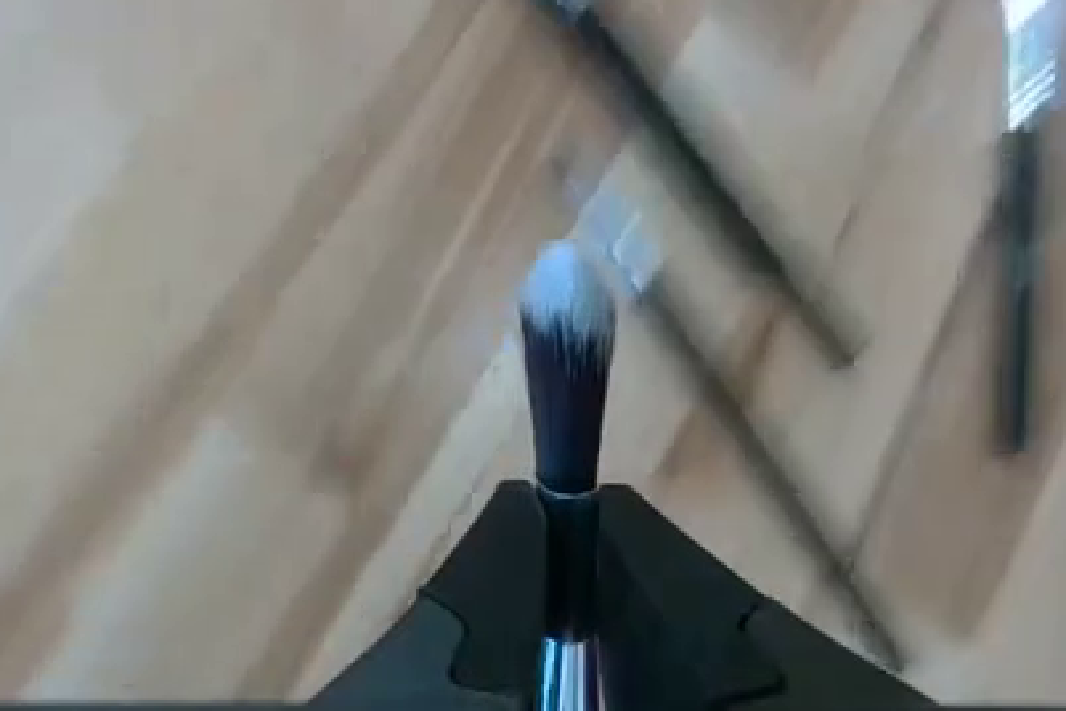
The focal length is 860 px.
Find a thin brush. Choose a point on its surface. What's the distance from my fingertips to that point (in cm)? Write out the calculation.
Where the fingertips would meet: pixel (578, 535), depth ≈ 11.0 cm
Thin brush: pixel (608, 218), depth ≈ 19.1 cm
Forward = object depth - fingertip depth = 19.1 - 11.0 = 8.1 cm
Right of the fingertips ≈ 1.4 cm
Down from the fingertips ≈ -5.6 cm
Distance = sqrt(forward^2 + right^2 + down^2) = sqrt(8.1^2 + 1.4^2 + (-5.6)^2) = 9.9 cm
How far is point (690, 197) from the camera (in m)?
0.195
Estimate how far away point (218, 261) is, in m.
0.176
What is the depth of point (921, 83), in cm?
20.9
